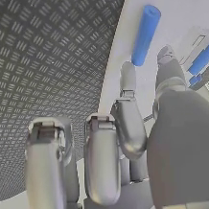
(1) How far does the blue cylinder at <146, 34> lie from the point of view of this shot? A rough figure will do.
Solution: about 4 inches
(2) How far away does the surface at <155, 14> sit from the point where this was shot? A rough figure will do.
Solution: about 4 inches
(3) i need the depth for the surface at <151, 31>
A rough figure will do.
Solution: about 4 inches
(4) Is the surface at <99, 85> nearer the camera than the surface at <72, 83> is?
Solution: nope
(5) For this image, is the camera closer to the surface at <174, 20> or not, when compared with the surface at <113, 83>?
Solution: yep
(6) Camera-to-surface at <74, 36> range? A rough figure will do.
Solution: about 4 inches
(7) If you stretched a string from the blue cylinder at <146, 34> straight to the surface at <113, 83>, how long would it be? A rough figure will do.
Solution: about 3 inches
